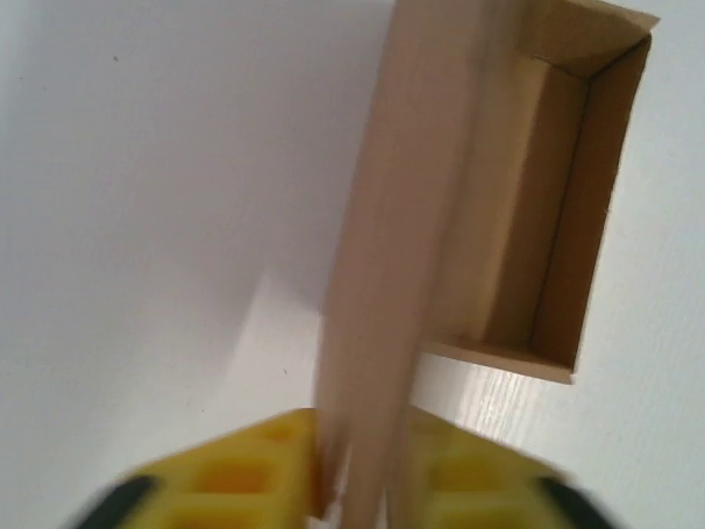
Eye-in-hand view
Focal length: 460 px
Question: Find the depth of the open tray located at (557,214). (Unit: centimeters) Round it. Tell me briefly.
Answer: It's 22 cm away.

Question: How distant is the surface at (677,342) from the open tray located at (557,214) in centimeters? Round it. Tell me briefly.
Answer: Roughly 10 cm.

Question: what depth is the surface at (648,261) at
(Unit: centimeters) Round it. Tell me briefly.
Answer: 24 cm.

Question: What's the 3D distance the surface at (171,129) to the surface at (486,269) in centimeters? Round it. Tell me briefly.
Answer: That's roughly 16 cm.

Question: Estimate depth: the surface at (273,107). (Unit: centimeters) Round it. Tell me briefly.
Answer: Its depth is about 21 cm.

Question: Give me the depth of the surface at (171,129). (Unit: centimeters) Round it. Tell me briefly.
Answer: Somewhere near 21 cm.

